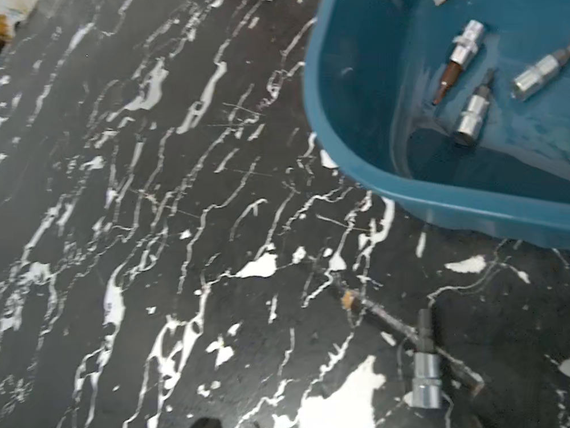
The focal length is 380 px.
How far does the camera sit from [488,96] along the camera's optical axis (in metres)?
0.159

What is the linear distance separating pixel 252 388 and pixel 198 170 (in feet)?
0.406

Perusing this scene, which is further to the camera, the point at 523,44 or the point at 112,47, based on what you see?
the point at 112,47

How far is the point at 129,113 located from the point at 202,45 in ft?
0.231

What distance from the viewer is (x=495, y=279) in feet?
0.465

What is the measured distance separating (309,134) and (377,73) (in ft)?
0.169

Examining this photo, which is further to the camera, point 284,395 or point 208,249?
point 208,249

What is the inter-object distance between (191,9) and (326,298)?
23.4 centimetres

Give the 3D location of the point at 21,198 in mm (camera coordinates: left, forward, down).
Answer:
(198, 329, -11)

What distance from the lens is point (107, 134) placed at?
301mm

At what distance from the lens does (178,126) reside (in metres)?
0.266

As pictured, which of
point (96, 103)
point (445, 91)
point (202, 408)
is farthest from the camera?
point (96, 103)

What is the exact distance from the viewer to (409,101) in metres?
0.182

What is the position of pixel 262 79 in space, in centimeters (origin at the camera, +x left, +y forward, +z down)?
(1.2, 24.1, -7.7)

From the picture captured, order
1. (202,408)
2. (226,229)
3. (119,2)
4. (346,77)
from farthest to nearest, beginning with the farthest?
(119,2), (226,229), (202,408), (346,77)

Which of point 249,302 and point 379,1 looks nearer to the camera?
point 379,1

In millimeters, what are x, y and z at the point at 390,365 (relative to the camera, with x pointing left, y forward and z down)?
(-44, 153, 58)

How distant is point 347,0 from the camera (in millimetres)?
148

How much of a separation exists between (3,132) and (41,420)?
24.7 cm

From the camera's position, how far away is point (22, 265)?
0.301 metres

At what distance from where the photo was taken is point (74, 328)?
0.254m

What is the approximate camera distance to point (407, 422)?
14.3 centimetres

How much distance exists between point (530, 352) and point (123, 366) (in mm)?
203
